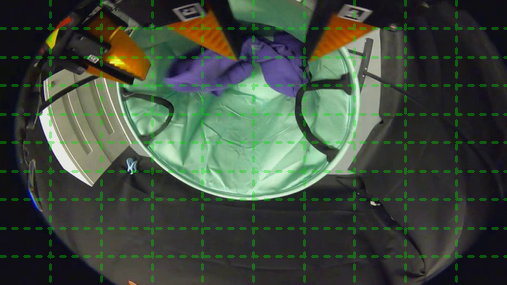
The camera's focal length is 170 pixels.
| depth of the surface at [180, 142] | 14 inches |
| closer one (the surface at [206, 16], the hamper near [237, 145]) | the surface at [206, 16] |
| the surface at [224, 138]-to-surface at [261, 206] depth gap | 10 inches |
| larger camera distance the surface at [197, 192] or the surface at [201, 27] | the surface at [197, 192] |
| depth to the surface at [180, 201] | 26 inches |
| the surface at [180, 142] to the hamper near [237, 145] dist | 6 inches |
